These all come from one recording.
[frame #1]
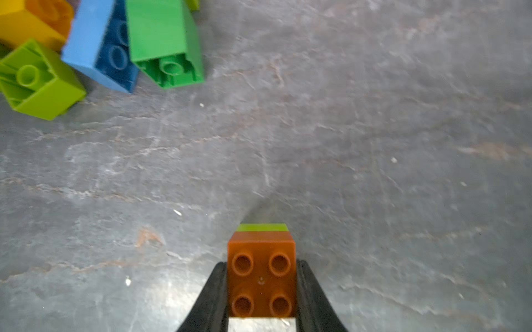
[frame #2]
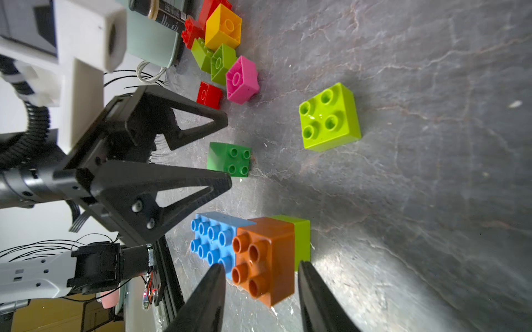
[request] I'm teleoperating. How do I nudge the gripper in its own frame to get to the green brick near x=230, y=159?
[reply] Left: 3.3 cm, up: 0.7 cm and forward: 11.2 cm.
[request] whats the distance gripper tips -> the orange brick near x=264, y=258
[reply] 0.7 cm.
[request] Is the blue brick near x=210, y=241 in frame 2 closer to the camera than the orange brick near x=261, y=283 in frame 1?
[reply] Nope.
